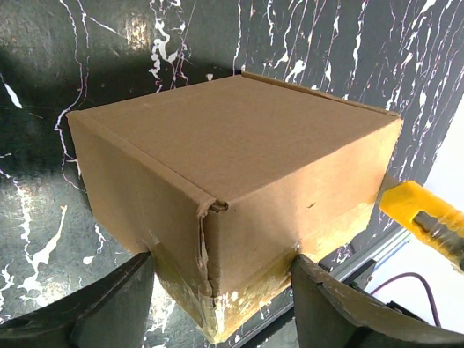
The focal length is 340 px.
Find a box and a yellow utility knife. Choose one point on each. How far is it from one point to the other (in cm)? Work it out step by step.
Box: at (233, 175), depth ≈ 10.4 cm
Yellow utility knife: at (448, 231), depth ≈ 15.0 cm
Gap across the image ≈ 9.8 cm
Depth gap = 15.0 - 10.4 = 4.6 cm
Total distance = √(gap across the image² + depth gap²) = √(9.8² + 4.6²) = 10.8 cm
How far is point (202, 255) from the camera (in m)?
0.10
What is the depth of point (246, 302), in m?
0.13
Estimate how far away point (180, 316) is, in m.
0.29
